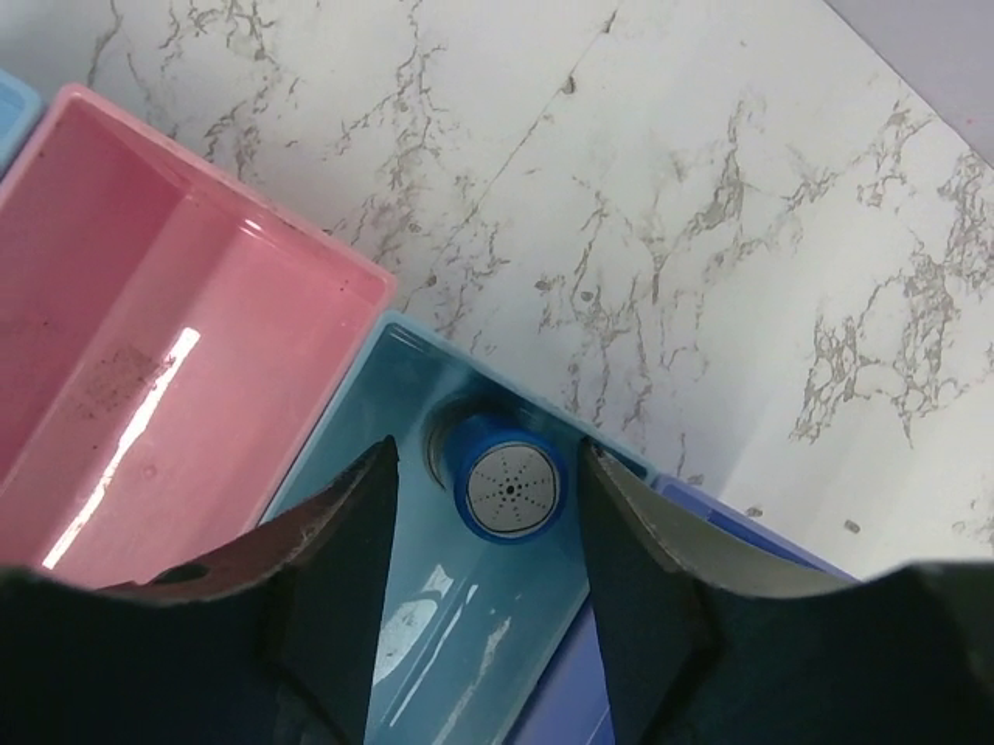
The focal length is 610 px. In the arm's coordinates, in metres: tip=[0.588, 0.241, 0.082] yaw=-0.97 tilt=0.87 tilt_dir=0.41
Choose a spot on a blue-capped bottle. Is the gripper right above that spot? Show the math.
Blue-capped bottle: pixel (513, 485)
Where the gripper would land: (486, 458)
Gap right in the image ≈ 0.004 m
Gap up in the image ≈ -0.005 m
Image right, in the arm's axes = (cos(yaw), sin(yaw)) = (cos(-0.97), sin(-0.97)) = (0.565, -0.825)
Image up, in the arm's axes = (-sin(yaw), cos(yaw)) = (0.825, 0.565)
Move = gap right × image right + gap up × image up = 0.004 × (0.565, -0.825) + (-0.005) × (0.825, 0.565) = (-0.002, -0.006) m
New position = tip + move = (0.588, 0.241) + (-0.002, -0.006) = (0.586, 0.235) m
Length of the move = √((-0.002)² + (-0.006)²) = 0.006 m
Lined up (within 0.02 m)? 0.006 < 0.02, so yes
